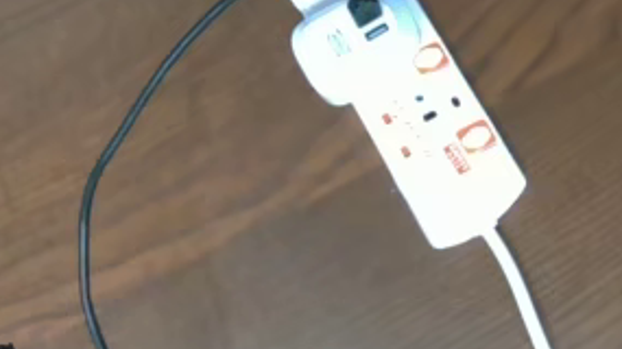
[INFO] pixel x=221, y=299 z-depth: 0.441 m
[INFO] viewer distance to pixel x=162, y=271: 0.449 m
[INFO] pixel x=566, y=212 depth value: 0.414 m
